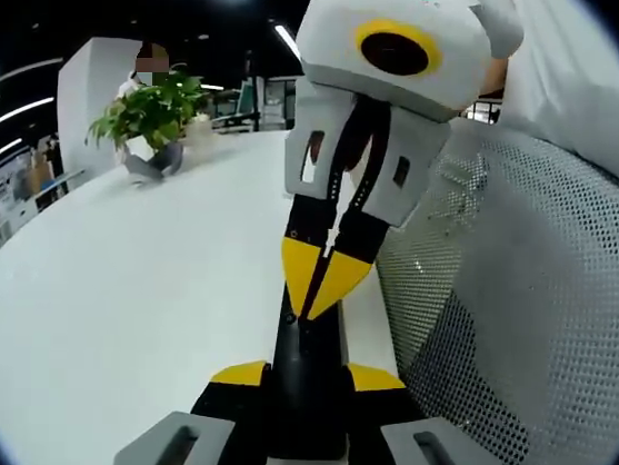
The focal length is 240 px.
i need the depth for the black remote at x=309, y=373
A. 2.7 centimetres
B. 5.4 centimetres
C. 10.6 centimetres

C. 10.6 centimetres

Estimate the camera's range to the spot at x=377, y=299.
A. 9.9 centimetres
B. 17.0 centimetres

B. 17.0 centimetres

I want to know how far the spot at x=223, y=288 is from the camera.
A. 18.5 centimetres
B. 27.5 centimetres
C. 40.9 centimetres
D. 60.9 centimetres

A. 18.5 centimetres

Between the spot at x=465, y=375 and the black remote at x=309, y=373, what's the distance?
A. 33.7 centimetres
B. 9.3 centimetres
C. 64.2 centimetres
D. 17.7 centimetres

B. 9.3 centimetres

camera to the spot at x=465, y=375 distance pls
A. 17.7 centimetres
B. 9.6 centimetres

B. 9.6 centimetres

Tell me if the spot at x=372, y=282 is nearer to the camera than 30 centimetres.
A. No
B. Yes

B. Yes

